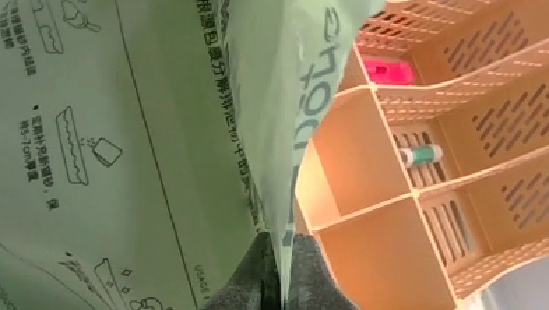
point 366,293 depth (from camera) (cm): 43.7
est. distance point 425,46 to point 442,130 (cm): 9.4
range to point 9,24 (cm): 18.7
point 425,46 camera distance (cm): 66.2
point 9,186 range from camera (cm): 17.5
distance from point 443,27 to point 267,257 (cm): 55.7
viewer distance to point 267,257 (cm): 12.2
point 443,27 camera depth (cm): 62.7
